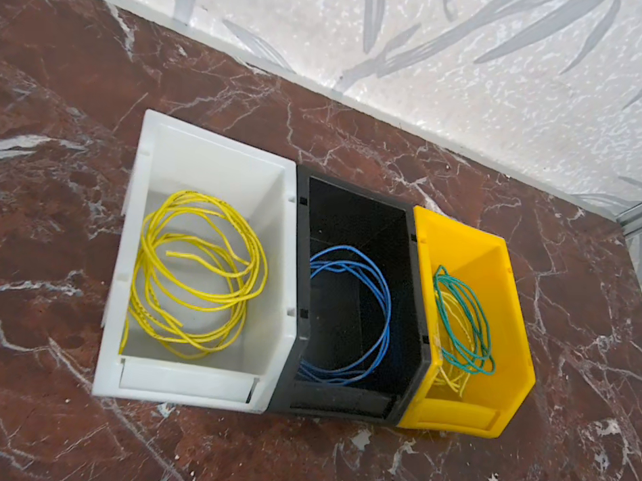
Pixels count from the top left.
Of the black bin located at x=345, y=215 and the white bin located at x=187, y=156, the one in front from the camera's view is the white bin.
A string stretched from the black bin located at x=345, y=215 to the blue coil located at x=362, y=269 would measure 49 mm.
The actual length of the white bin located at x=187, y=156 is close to 184 mm.
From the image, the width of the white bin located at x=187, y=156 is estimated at 121 mm.
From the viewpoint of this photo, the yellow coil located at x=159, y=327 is 346 mm away.
